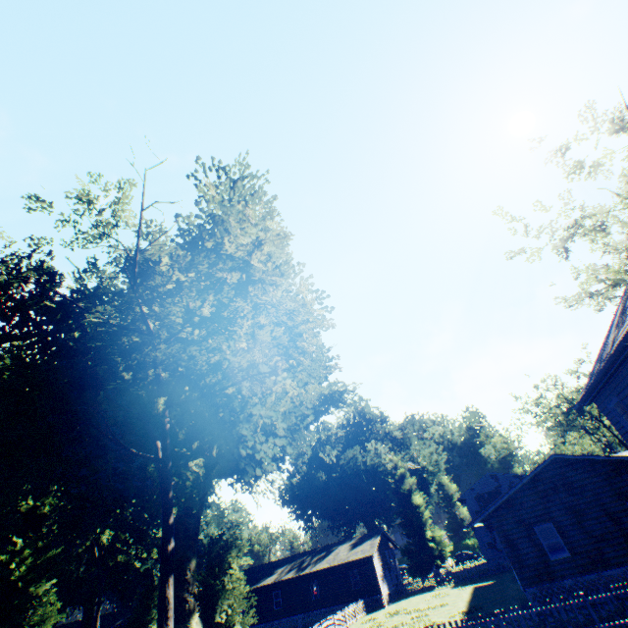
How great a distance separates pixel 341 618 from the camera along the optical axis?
2723 cm

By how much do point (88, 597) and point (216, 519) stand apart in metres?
23.8

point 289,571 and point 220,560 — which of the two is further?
point 289,571

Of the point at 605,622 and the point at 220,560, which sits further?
the point at 220,560

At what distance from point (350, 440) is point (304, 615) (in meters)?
28.6

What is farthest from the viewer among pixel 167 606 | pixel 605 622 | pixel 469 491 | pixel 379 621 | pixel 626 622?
pixel 469 491

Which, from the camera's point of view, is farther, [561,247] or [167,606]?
[561,247]

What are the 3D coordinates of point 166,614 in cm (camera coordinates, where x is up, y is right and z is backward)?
(-1008, -495, -1052)

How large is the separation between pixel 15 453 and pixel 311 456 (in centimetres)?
5148

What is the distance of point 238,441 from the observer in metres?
19.9

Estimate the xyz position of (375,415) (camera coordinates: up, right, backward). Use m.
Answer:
(-20.88, 12.61, -64.56)

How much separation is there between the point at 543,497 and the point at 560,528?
5.28 ft

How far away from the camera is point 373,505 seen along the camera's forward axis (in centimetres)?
5116

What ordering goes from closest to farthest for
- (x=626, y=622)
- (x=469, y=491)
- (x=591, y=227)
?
1. (x=626, y=622)
2. (x=591, y=227)
3. (x=469, y=491)

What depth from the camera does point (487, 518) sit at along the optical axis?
19719mm

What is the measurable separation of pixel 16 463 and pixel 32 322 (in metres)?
6.86

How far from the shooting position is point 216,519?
65750 millimetres

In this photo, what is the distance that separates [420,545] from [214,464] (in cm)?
3419

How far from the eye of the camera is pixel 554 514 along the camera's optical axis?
60.7ft

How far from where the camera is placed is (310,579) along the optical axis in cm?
3631

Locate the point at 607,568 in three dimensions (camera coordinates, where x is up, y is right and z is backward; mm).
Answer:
(-13482, 15560, -16625)

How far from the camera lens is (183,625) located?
21234 mm

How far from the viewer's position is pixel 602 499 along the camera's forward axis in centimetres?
1797
